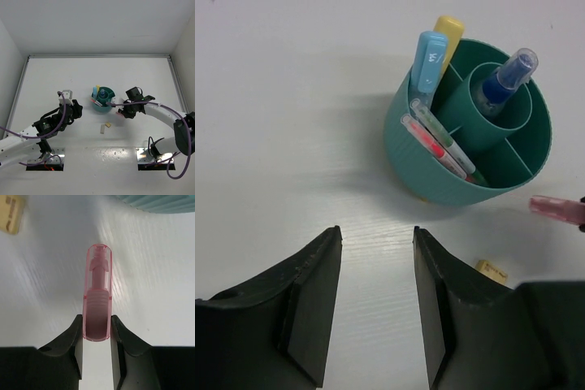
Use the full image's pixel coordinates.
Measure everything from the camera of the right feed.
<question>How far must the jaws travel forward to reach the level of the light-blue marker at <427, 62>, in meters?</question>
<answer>approx. 0.159 m</answer>
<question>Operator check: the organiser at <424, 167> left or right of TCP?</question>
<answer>right</answer>
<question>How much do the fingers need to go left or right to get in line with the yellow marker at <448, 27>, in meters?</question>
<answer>right by 0.054 m</answer>
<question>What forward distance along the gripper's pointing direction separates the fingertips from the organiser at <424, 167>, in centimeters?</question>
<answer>approx. 10.9 cm</answer>
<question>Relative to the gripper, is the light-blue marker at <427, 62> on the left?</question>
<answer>no</answer>
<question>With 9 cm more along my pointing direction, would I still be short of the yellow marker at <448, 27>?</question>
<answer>yes</answer>
